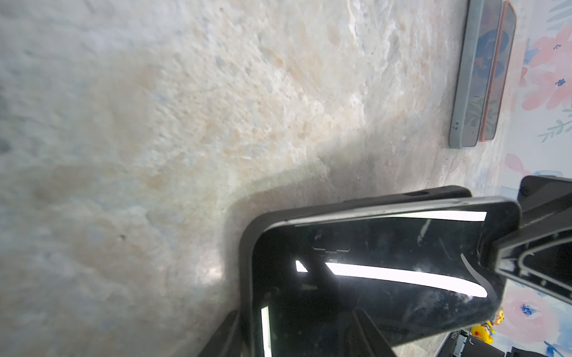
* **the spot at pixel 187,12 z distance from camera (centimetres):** 7
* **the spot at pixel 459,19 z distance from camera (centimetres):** 21
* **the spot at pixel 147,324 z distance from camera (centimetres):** 7
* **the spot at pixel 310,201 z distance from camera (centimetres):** 12
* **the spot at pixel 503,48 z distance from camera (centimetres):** 28
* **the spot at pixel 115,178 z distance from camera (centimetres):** 7
